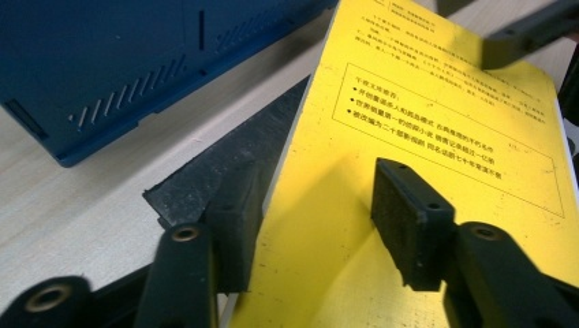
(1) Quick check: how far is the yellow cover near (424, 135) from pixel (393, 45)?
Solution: 0.056 metres or so.
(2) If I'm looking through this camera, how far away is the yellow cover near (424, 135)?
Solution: Maybe 0.123 metres.
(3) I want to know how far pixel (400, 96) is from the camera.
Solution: Around 0.131 metres.
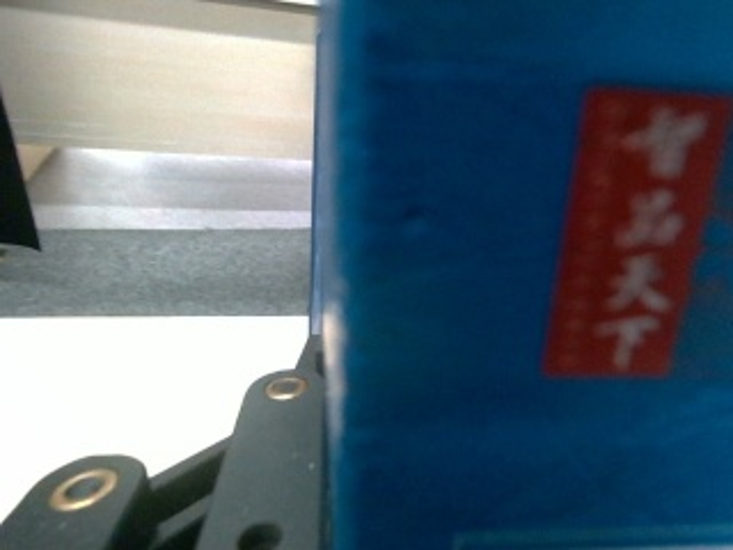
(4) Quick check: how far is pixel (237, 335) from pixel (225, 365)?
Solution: 0.032 metres or so.
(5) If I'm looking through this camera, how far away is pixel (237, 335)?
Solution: Maybe 0.417 metres.
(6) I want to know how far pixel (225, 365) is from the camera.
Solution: Around 0.392 metres.
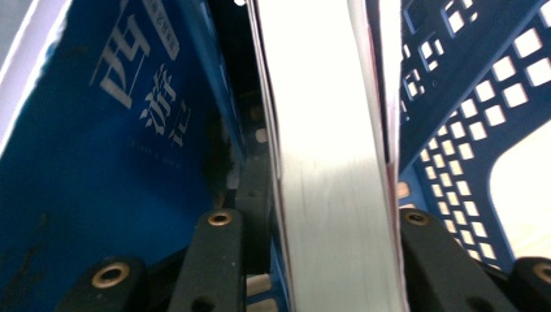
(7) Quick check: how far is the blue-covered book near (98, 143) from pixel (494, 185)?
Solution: 0.371 metres or so.
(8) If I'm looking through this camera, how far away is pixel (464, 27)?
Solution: Maybe 0.081 metres.
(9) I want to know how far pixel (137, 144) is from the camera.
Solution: Around 0.085 metres.
